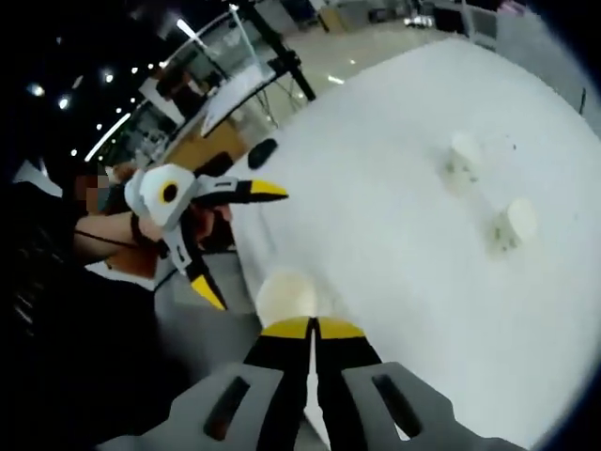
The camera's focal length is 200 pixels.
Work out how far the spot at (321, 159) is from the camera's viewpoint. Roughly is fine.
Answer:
16 in or so.
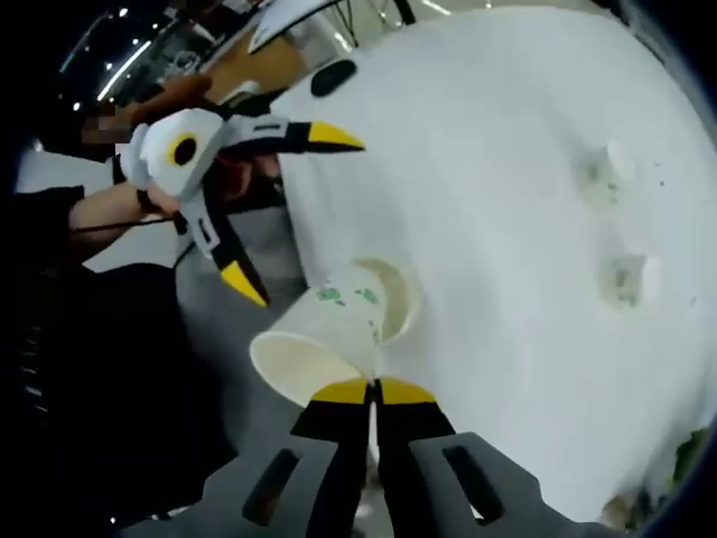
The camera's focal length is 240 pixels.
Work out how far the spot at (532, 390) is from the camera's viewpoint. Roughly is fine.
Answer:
8 in or so.
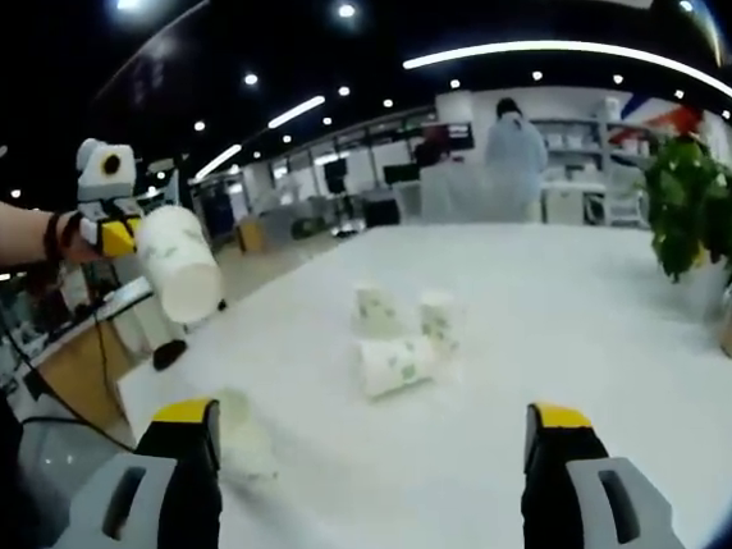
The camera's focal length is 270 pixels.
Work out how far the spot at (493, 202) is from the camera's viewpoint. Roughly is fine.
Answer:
40 in or so.
